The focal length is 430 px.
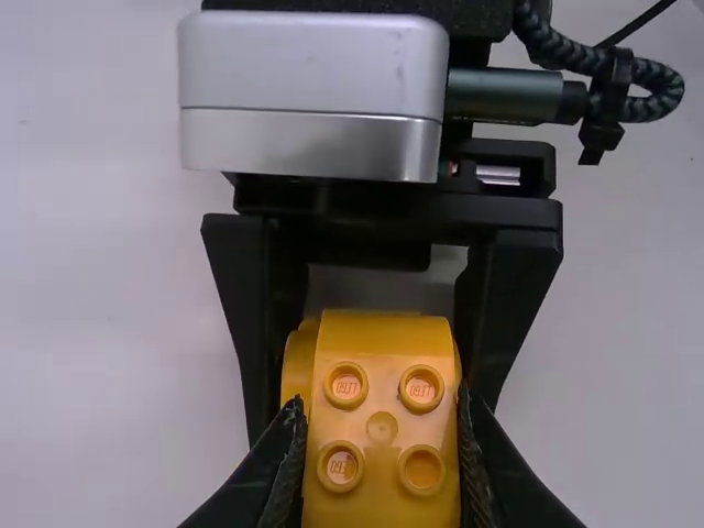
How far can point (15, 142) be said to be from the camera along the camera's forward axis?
237 millimetres

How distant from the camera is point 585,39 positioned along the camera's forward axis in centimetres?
31.0

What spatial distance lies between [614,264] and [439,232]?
114 millimetres

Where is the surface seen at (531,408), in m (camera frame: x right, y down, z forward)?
(0.062, 0.051, 0.155)

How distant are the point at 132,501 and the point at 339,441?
0.312 feet

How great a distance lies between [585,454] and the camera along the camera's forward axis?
0.480ft

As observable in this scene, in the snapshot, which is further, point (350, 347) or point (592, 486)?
point (592, 486)

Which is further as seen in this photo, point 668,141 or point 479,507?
point 668,141

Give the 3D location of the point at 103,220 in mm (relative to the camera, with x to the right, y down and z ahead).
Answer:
(-124, -23, 204)

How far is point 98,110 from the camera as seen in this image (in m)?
0.255

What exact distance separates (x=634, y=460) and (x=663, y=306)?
0.071 metres

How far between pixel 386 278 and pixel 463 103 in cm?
10.9

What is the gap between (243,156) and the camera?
7.7cm

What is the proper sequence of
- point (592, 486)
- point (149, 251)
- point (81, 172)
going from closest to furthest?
1. point (592, 486)
2. point (149, 251)
3. point (81, 172)

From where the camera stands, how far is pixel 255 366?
0.126m

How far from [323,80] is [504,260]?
0.072 meters

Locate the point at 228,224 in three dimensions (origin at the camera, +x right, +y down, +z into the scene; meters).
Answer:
(-0.037, -0.012, 0.120)

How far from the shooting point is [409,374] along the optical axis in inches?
3.55

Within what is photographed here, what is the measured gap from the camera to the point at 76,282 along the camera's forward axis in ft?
0.604

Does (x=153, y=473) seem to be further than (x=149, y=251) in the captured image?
No

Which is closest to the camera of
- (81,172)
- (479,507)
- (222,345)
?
(479,507)

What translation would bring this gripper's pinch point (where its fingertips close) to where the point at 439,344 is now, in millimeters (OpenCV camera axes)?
(17, -17, 3)

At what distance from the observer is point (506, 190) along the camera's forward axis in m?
0.127

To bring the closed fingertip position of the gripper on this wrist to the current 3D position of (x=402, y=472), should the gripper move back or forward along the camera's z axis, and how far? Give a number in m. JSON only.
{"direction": "back", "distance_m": 0.032}

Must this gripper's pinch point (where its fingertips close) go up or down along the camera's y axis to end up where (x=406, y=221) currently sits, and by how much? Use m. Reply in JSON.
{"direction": "up", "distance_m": 0.048}

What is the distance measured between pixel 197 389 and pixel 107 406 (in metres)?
0.032

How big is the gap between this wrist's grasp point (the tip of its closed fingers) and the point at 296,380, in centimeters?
2.4
